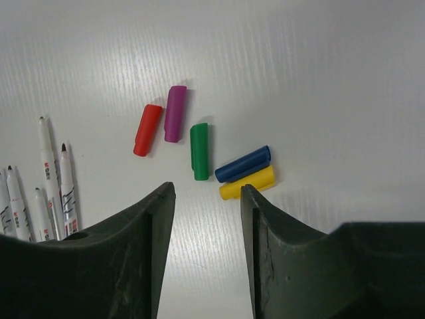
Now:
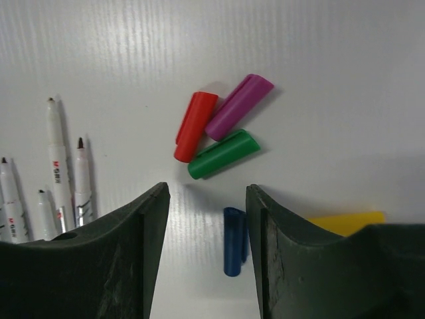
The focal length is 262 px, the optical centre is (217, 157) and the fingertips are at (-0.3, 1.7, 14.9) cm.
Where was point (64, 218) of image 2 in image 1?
[54, 207]
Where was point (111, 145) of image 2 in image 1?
[87, 147]
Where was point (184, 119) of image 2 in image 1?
[140, 125]
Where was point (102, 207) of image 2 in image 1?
[83, 196]
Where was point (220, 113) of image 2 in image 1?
[163, 119]
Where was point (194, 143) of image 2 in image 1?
[146, 141]
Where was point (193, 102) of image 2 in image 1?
[144, 112]
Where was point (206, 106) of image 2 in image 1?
[152, 114]
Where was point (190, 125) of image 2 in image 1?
[144, 129]
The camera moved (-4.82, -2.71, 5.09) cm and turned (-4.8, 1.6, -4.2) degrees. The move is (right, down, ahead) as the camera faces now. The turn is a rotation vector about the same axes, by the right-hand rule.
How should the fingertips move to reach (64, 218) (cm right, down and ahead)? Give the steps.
Match in image 1: (54, 207)
Lens distortion: small
Corrected for the turn = (54, 207) rotated by (4.8, -1.6, 4.2) degrees = (43, 173)
Shift in y = 173 - 218 = -45 px
Pixels from centre = 173 - 157 = 16 px
Depth = (focal length × move down - pixels from centre × move ahead) / shift = (262 × (-2.71) - 16 × 5.09) / (-45) = (-710.02 - 81.44) / (-45) = -791.46 / (-45) = 17.6 cm
Right of the camera ≈ -10.4 cm
Down from the camera ≈ 4.2 cm
Offset = (right, down, depth) - fingertips = (-10.4, 4.2, 17.6) - (-0.3, 1.7, 14.9) = (-10.1, 2.5, 2.7) cm
Between the fingers? no
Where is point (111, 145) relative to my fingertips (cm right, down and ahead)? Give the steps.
Match in image 1: (87, 147)
Lens distortion: small
Corrected for the turn = (87, 147) rotated by (4.8, -1.6, 4.2) degrees = (79, 115)
Shift in x = 79 - 111 = -32 px
Pixels from centre = 79 - 217 = -138 px
Depth = (focal length × move right - pixels from centre × move ahead) / shift = (262 × (-4.82) - (-138) × 5.09) / (-32) = (-1262.84 - (-702.42)) / (-32) = -560.42 / (-32) = 17.5 cm
Right of the camera = (x - centre x) × depth / focal length = (111 - 217) × 17.5 / 262 = -7.1 cm
Down from the camera = (y - centre y) × depth / focal length = (145 - 157) × 17.5 / 262 = -0.8 cm
Offset = (right, down, depth) - fingertips = (-7.1, -0.8, 17.5) - (-0.3, 1.7, 14.9) = (-6.8, -2.5, 2.6) cm
Between the fingers? no
